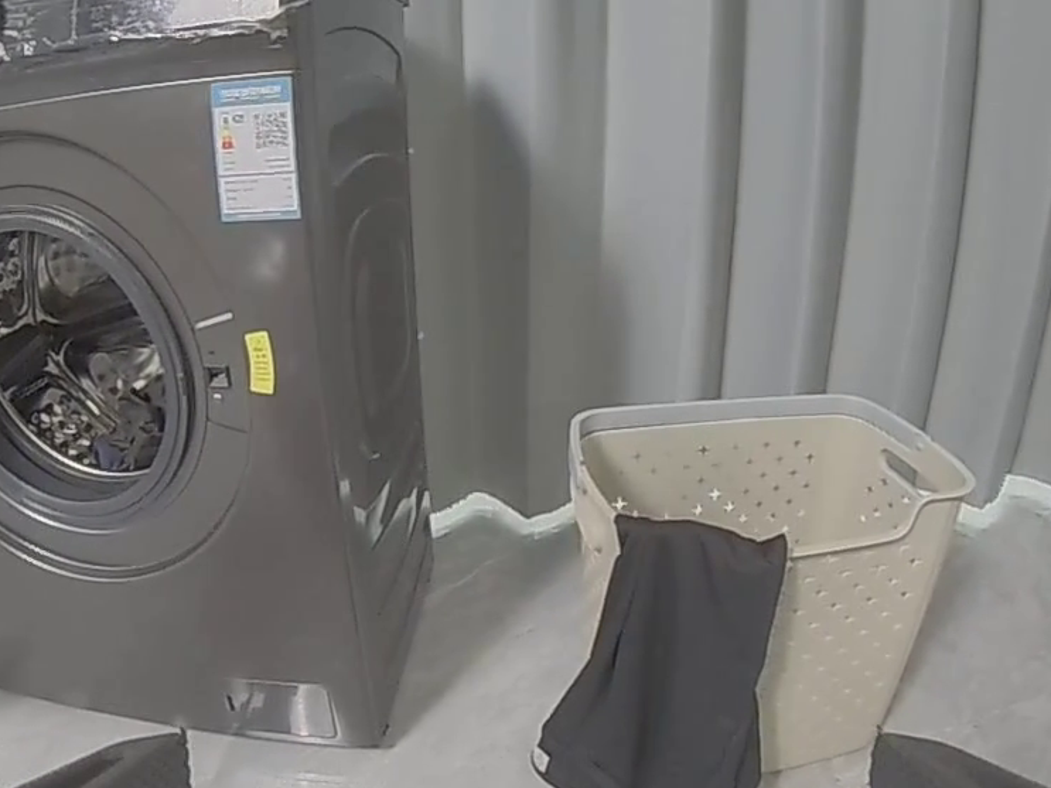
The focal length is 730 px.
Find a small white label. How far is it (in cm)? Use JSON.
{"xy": [252, 113], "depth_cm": 53.3}
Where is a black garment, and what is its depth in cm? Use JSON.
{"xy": [658, 716], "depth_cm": 61.6}
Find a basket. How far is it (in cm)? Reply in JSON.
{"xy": [866, 498], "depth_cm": 83.2}
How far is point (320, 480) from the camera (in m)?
0.64
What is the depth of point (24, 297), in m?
0.93
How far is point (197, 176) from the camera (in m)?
0.55
